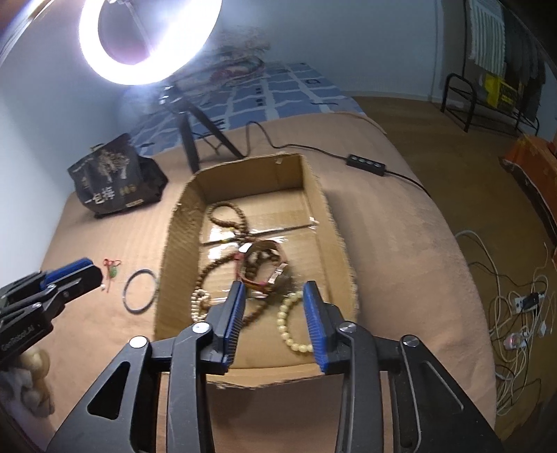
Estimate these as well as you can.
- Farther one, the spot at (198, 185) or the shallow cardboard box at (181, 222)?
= spot at (198, 185)
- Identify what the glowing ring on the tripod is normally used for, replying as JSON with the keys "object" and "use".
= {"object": "ring light", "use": "lighting a subject or scene evenly for photos or video"}
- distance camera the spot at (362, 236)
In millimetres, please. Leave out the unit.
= 255
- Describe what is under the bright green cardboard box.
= The cardboard box is brown, not green, and it sits on a tan covering.
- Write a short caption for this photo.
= Robot grippers over a box of beaded jewelry
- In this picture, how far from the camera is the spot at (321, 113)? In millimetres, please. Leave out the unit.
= 486
